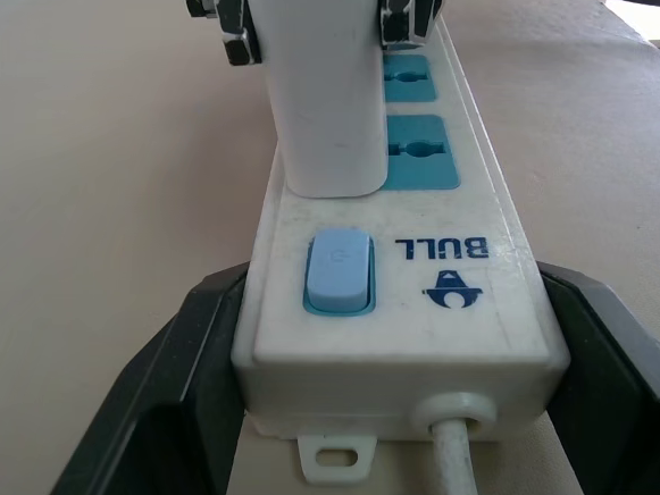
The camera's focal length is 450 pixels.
Prompt: Locate a blue switch with one point. If something is missing from the image, reply 'missing'.
Response: (339, 270)

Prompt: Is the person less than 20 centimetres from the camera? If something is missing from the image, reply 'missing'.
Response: missing

Prompt: What depth does the camera see the power strip seen at (479, 252) at? Measure in centimetres. Leave out the unit. If something is missing from the image, reply 'missing'.
Response: 9.1

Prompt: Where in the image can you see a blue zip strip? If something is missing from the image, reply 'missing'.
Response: missing

